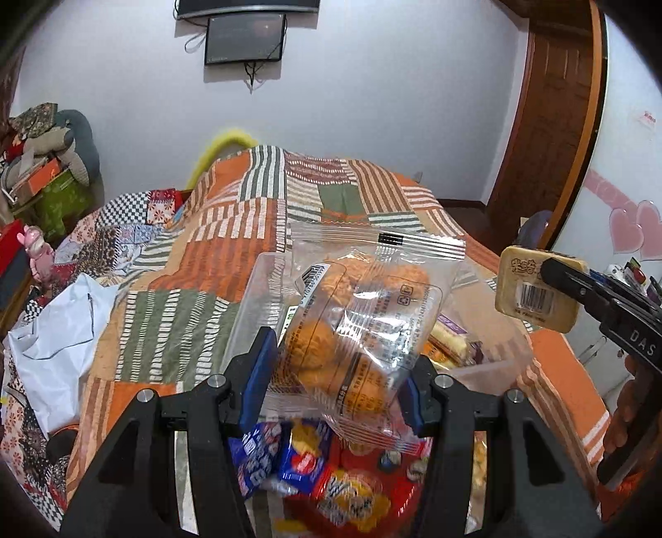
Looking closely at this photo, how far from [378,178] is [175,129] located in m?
1.169

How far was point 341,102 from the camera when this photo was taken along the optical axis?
1.241 m

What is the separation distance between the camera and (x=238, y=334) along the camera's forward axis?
0.179 metres

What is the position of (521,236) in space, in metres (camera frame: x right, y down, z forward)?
(1.337, -0.221, 1.425)

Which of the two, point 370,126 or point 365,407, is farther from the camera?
point 370,126

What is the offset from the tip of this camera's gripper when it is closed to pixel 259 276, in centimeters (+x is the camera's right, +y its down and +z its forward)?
(-7.3, -2.6, 12.1)

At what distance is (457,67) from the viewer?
3.865 ft

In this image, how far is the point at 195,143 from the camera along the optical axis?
1.142 meters

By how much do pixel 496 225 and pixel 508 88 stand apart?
1.248 m

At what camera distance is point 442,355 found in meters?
0.216

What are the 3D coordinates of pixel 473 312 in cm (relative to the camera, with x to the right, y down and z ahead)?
(19.3, 6.2, 30.7)

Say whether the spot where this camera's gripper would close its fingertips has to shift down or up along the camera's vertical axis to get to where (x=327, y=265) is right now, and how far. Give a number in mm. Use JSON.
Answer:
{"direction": "up", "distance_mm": 35}

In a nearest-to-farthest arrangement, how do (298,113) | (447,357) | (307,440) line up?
(307,440)
(447,357)
(298,113)

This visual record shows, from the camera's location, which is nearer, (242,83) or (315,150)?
(242,83)

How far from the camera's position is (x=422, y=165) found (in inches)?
66.16

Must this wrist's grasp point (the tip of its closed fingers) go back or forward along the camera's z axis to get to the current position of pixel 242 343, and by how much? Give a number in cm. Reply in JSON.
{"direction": "forward", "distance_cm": 5.0}

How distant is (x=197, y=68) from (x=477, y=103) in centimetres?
188.7

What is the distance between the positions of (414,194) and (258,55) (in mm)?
1048

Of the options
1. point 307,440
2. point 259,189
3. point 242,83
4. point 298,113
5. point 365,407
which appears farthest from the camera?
point 298,113

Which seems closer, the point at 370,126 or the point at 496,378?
the point at 496,378

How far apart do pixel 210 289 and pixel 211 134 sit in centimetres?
124.9

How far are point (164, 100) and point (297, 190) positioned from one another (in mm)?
1141

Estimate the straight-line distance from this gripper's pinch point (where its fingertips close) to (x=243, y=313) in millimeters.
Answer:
99

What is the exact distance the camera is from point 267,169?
562 mm

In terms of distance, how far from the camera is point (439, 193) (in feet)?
6.256

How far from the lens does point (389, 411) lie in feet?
0.275

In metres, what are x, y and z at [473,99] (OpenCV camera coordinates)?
(1.046, -1.246, 1.367)
